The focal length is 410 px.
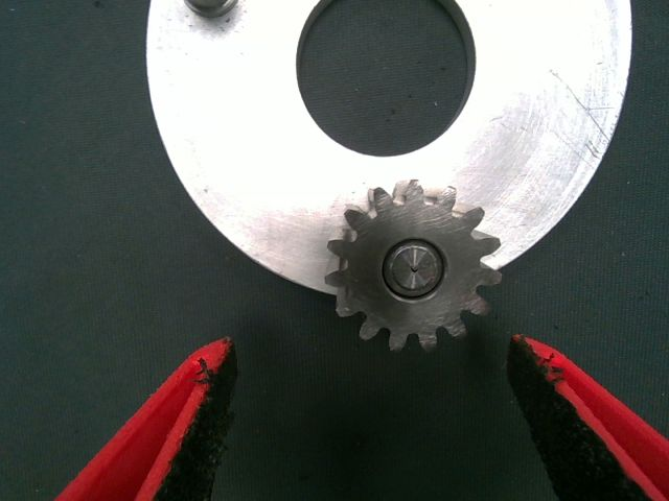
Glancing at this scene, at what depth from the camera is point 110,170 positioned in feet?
0.419

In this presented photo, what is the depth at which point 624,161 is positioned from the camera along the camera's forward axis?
12.4cm

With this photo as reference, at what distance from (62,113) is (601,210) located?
0.570ft

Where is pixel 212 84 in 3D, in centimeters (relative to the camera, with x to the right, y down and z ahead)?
(-3.6, -5.0, 11.6)

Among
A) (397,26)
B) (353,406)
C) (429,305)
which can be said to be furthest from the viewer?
(353,406)

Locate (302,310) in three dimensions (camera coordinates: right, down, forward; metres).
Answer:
(-0.011, 0.017, 0.134)

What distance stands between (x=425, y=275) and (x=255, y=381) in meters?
0.076

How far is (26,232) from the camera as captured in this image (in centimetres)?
13.2

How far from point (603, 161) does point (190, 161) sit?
0.127 meters

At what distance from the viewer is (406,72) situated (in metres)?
0.121

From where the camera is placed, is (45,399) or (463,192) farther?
(45,399)

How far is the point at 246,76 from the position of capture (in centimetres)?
11.6

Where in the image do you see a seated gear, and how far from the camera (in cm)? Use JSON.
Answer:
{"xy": [411, 267], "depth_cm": 9.6}

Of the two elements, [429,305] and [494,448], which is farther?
[494,448]

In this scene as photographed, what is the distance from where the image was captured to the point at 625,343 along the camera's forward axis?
13.4cm

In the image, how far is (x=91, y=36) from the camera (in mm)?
122

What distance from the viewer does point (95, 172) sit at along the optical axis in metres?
0.128
